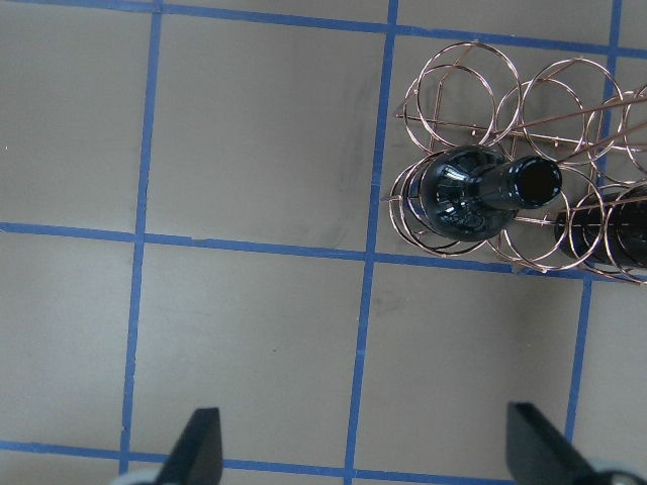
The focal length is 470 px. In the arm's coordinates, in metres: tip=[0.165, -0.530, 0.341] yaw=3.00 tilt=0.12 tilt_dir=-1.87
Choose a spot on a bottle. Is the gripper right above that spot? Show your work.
Bottle: pixel (468, 194)
Where the gripper would land: (332, 297)
Gap right in the image: about 0.087 m
Gap up in the image: about 0.088 m
Image right, in the arm's axes = (cos(yaw), sin(yaw)) = (cos(3.00), sin(3.00)) = (-0.990, 0.141)
Image up, in the arm's axes = (-sin(yaw), cos(yaw)) = (-0.141, -0.990)
Move = gap right * image right + gap up * image up = 0.087 * (-0.990, 0.141) + 0.088 * (-0.141, -0.990) = (-0.099, -0.075) m
Target = tip + move = (0.165, -0.530) + (-0.099, -0.075) = (0.066, -0.605) m
Distance to move = sqrt((-0.099)^2 + (-0.075)^2) = 0.124 m
Lined up (within 0.02 m)? 0.124 >= 0.02, so no
